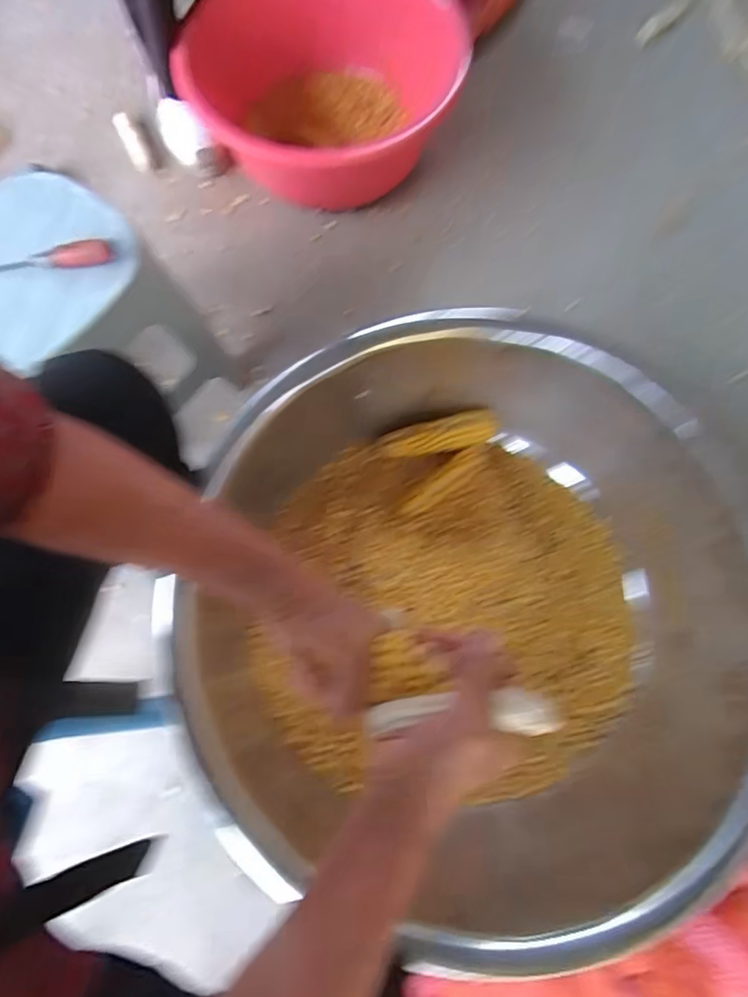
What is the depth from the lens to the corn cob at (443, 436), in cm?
80.7
